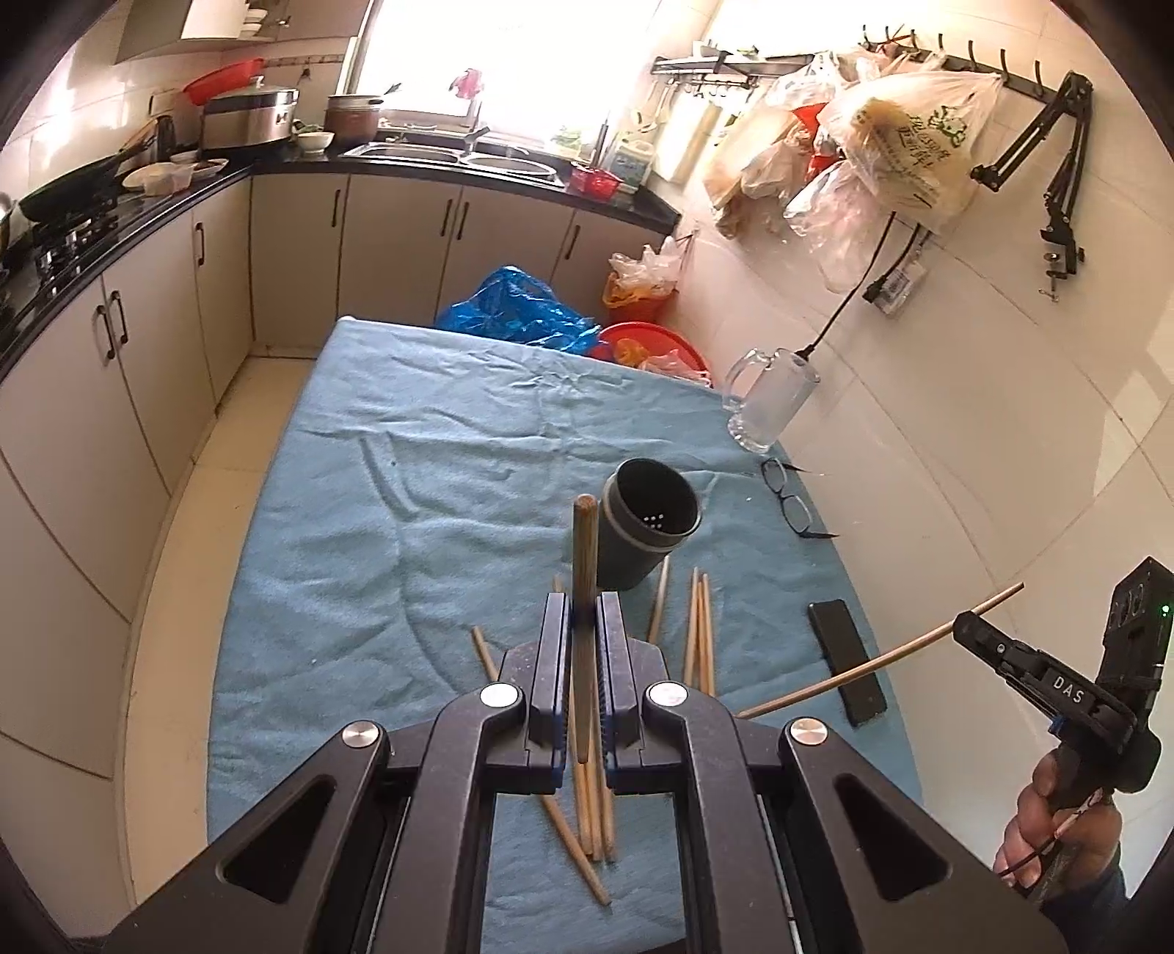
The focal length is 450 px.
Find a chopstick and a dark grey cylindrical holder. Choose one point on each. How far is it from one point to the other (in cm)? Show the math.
Chopstick: pixel (572, 846), depth ~ 23.8 cm
Dark grey cylindrical holder: pixel (629, 538), depth ~ 35.0 cm
Gap in the image plane ~ 21.1 cm
Depth gap = 35.0 - 23.8 = 11.2 cm
Straight-line distance = sqrt(gap in the image plane**2 + depth gap**2) = sqrt(21.1**2 + 11.2**2) = 23.9 cm
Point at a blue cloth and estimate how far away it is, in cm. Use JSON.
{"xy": [434, 459], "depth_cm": 43.2}
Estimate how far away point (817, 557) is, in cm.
54.8
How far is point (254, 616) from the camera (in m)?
0.26
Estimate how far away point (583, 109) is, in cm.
138.4
